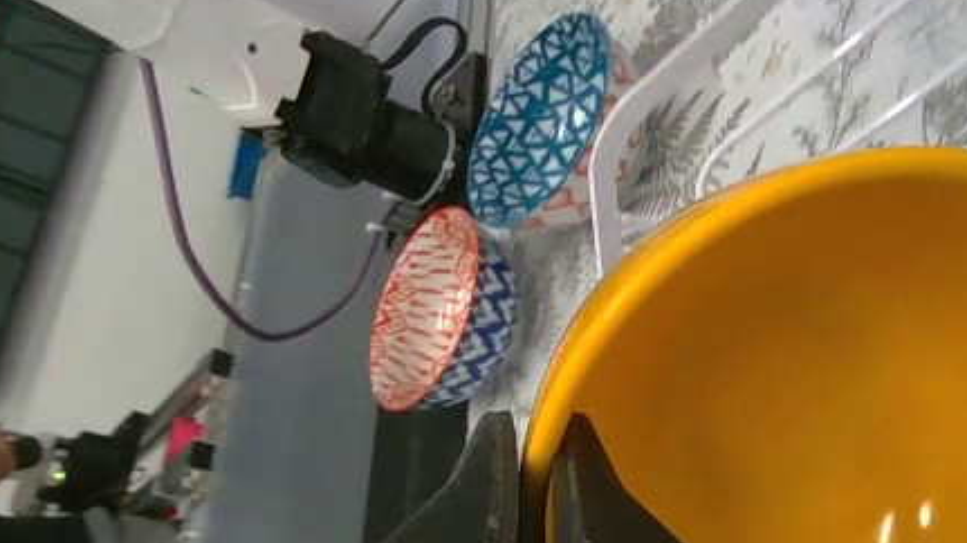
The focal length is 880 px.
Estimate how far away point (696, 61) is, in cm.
25.7
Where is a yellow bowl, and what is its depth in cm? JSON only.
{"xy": [896, 371], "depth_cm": 17.1}
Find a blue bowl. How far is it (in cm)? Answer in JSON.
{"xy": [528, 176], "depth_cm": 48.4}
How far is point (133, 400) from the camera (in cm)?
230.4
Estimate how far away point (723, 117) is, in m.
0.418
